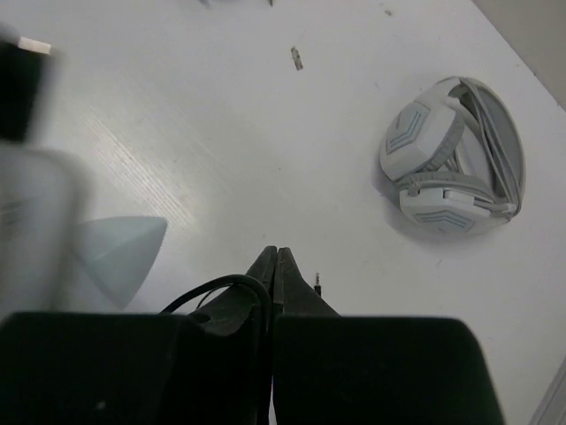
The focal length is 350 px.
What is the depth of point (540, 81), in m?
0.550
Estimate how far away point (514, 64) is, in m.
0.541
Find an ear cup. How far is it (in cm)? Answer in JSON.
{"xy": [431, 179], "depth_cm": 36.1}
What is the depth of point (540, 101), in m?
0.545
